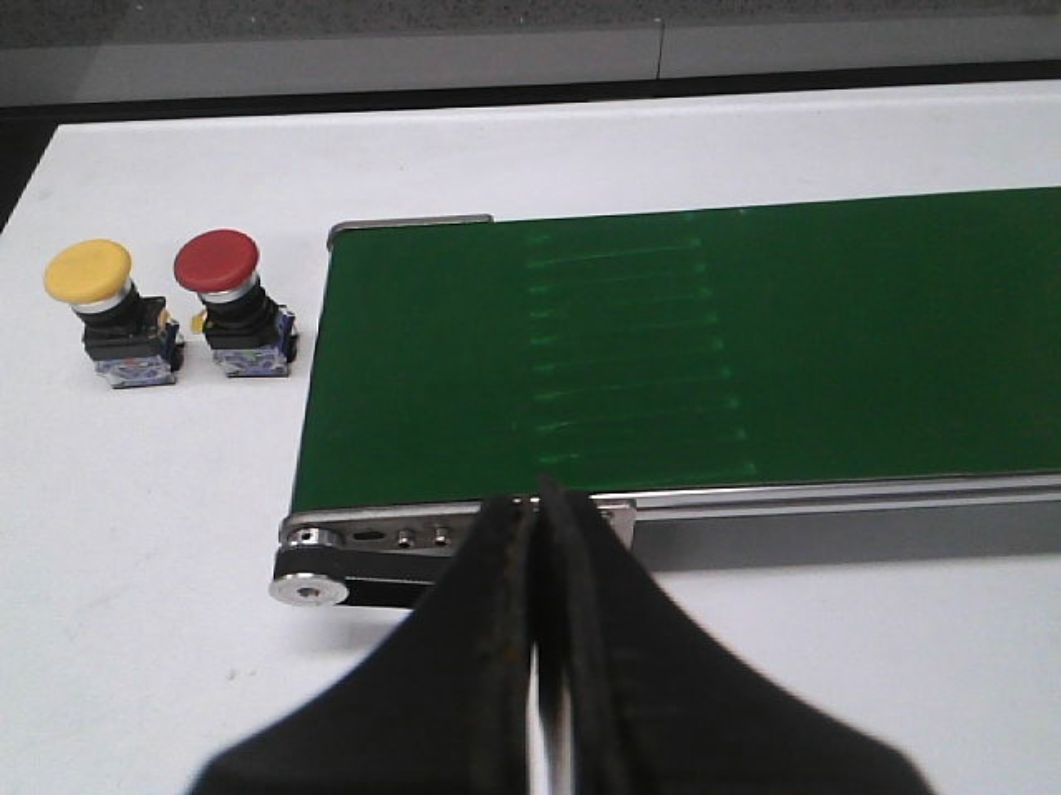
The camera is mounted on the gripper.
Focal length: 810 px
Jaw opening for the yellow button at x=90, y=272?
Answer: roughly 3.8 centimetres
